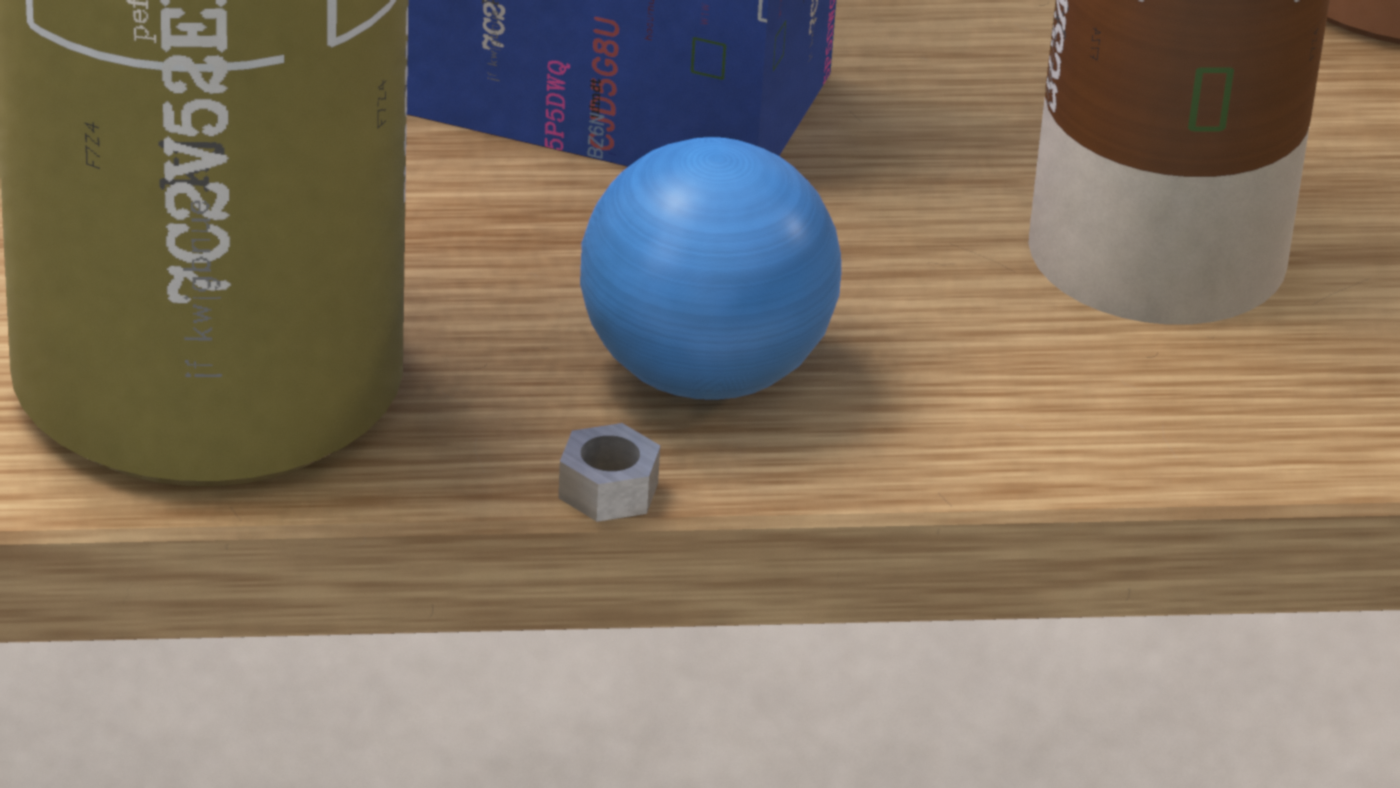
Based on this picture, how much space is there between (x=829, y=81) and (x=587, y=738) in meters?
1.179

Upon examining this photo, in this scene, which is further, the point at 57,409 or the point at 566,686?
the point at 566,686

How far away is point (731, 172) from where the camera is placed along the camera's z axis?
93.9 centimetres

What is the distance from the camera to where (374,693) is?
2245 millimetres

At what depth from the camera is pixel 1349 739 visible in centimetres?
225.5

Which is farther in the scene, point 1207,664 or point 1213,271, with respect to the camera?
point 1207,664

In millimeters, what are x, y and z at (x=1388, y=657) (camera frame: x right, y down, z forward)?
(359, 137, 2310)

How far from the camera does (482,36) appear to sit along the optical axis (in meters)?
1.033

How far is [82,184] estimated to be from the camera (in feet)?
2.914

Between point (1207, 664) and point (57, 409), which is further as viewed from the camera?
point (1207, 664)

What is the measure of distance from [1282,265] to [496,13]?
0.190m

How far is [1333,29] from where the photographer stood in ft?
3.634

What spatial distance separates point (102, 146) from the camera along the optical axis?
2.887 feet

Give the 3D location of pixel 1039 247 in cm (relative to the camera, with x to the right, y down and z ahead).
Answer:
(7.8, -3.4, 101.3)

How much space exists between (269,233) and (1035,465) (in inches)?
6.99

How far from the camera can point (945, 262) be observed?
1016 mm

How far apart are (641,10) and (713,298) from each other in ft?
0.355

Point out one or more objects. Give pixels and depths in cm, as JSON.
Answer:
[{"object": "nut", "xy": [609, 472], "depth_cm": 92.8}]
